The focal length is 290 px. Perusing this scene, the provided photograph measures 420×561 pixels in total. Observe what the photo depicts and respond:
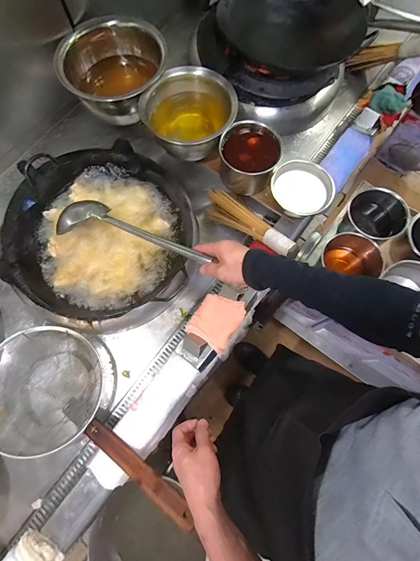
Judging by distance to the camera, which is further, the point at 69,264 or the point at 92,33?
the point at 92,33

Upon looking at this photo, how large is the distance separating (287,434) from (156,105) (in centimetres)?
84.4

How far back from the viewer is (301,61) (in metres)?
1.02

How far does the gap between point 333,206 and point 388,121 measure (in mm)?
782

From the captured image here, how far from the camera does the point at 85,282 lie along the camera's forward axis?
71.4 centimetres

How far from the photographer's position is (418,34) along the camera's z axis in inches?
39.27

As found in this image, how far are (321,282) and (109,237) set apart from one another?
1.730 ft

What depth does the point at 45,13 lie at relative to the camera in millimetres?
810

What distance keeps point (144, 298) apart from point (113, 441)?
332mm

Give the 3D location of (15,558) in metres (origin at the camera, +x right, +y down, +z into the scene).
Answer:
(-0.395, 0.564, 0.589)

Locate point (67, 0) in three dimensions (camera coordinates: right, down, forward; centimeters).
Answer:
(-43.7, -85.8, 89.3)

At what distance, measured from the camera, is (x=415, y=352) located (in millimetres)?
428

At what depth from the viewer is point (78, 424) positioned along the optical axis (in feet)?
2.35

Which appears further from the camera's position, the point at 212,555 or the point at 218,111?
the point at 218,111

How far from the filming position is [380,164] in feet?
5.61

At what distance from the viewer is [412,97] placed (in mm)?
1402

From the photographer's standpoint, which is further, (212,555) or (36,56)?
(36,56)

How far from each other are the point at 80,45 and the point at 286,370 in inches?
41.20

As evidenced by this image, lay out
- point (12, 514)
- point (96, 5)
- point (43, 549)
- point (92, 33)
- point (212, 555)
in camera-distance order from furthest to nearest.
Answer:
point (96, 5) > point (92, 33) > point (12, 514) > point (43, 549) > point (212, 555)

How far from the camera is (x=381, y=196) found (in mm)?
807

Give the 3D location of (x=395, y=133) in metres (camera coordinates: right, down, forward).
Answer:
(1.007, -0.797, 1.578)

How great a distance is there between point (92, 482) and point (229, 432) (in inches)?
13.57

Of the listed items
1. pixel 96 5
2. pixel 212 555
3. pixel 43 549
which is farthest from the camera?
pixel 96 5
